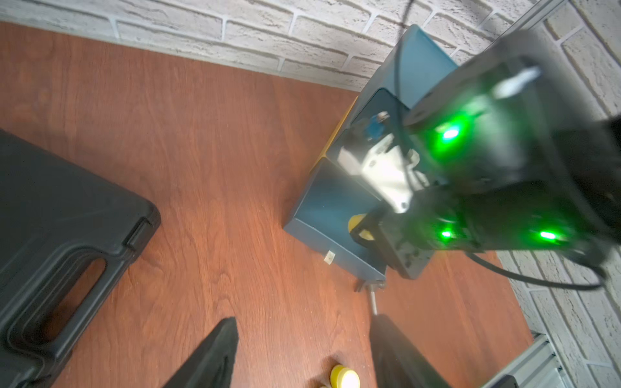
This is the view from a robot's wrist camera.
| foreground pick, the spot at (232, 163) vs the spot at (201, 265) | The spot at (201, 265). |
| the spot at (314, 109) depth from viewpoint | 51.4 centimeters. |
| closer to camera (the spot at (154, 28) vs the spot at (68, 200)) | The spot at (68, 200). |
